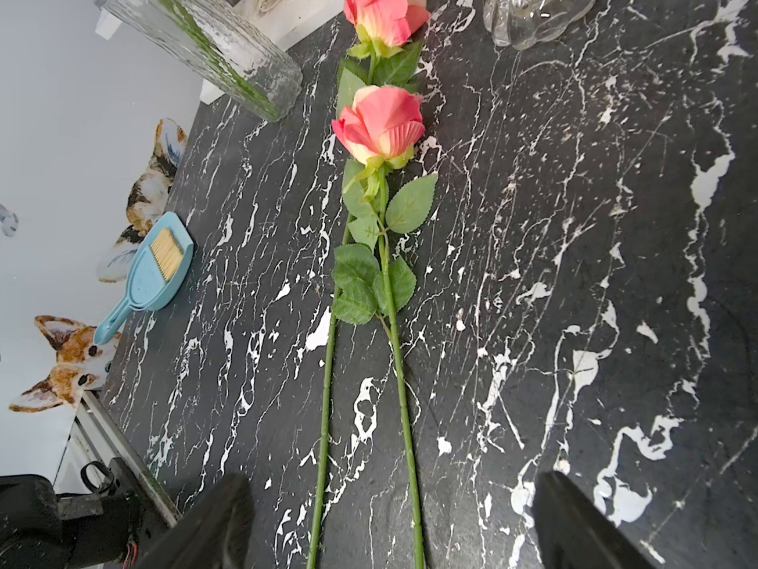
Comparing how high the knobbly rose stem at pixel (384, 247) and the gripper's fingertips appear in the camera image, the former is higher.
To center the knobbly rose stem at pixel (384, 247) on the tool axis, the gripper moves 0.4 in left and 1.6 in down.
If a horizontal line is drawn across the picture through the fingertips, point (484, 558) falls below it.
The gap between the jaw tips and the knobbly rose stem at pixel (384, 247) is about 9.2 in.
